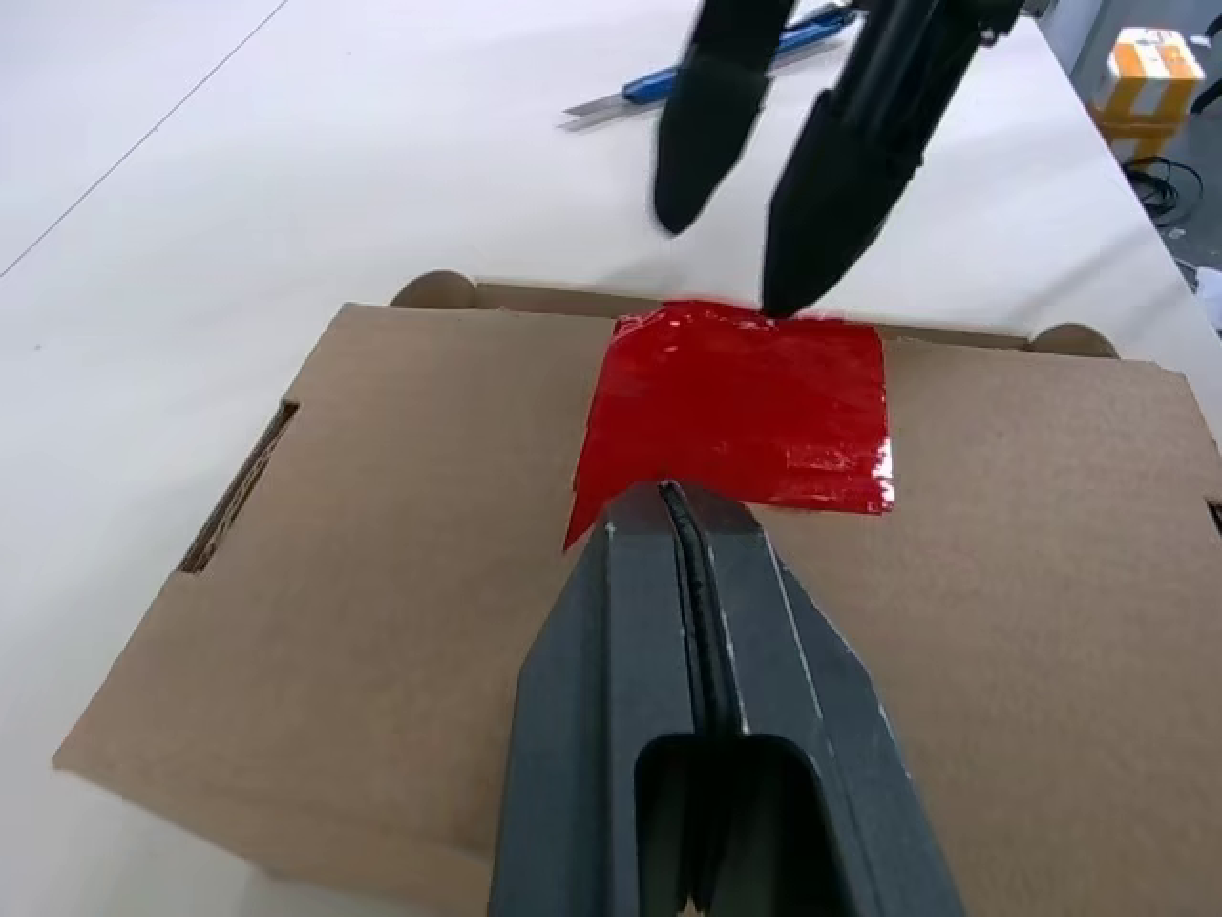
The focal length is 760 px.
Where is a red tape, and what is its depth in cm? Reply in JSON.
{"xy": [736, 402], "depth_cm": 13.1}
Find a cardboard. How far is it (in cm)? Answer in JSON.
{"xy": [308, 698], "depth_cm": 10.6}
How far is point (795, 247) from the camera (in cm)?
13.2
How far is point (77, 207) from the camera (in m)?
0.306
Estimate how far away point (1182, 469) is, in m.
0.119
